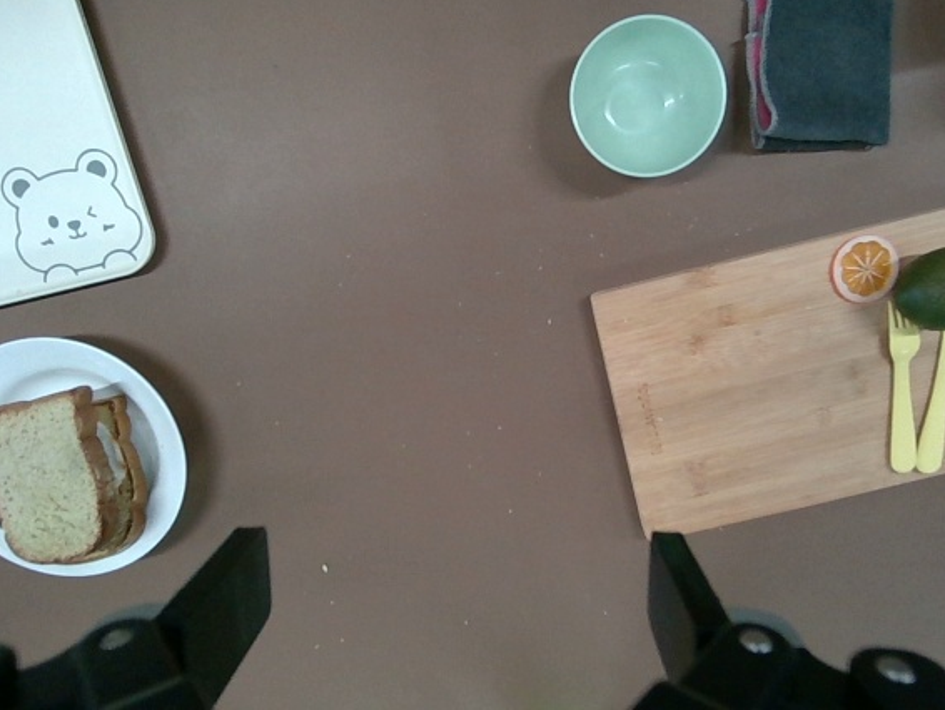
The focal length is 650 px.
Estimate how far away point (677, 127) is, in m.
0.522
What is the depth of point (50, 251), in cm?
57.0
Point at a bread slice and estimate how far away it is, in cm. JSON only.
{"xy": [67, 502], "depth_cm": 54.1}
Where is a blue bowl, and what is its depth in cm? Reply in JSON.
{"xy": [646, 82], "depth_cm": 52.4}
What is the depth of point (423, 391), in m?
0.591
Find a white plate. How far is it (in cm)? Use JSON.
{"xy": [39, 366], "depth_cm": 57.0}
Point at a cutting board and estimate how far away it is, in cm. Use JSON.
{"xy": [750, 376], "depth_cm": 57.0}
